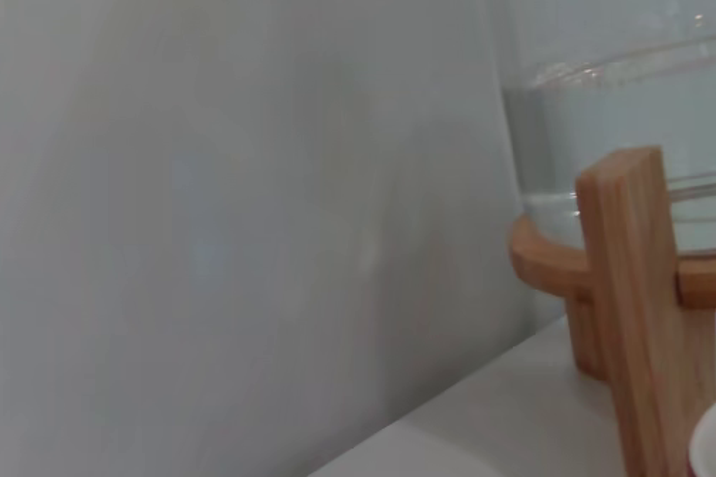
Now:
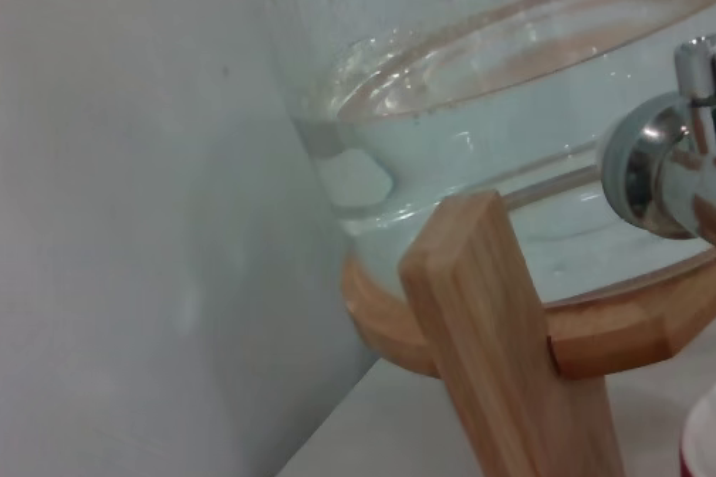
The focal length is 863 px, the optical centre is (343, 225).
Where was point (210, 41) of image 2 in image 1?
[433, 49]
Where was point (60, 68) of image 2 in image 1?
[323, 41]
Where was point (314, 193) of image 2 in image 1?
[486, 194]
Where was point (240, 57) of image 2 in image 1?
[453, 67]
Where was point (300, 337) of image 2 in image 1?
[450, 309]
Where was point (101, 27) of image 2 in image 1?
[358, 18]
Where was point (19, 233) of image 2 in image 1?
[269, 155]
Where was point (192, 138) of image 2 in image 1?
[403, 121]
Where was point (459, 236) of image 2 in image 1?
[625, 167]
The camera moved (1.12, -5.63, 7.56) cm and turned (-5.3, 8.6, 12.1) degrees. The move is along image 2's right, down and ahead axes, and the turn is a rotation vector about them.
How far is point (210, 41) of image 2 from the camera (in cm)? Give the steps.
Match in image 1: (433, 49)
Lens distortion: small
With the camera's turn undone = (433, 49) rotated by (5.3, -8.6, -12.1) degrees = (256, -37)
Shift in y = -37 - 41 = -78 px
Pixels from centre = -37 - 225 = -262 px
Depth = (focal length × move down - pixels from centre × move ahead) / shift = (863 × (-5.63) - (-262) × 7.56) / (-78) = (-4858.69 - (-1980.72)) / (-78) = -2877.97 / (-78) = 36.9 cm
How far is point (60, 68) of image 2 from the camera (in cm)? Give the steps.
Match in image 1: (323, 41)
Lens distortion: small
With the camera's turn undone = (323, 41) rotated by (5.3, -8.6, -12.1) degrees = (142, -25)
Shift in y = -25 - 68 = -93 px
Pixels from centre = -25 - 225 = -250 px
Depth = (focal length × move down - pixels from centre × move ahead) / shift = (863 × (-5.63) - (-250) × 7.56) / (-93) = (-4858.69 - (-1890)) / (-93) = -2968.69 / (-93) = 31.9 cm
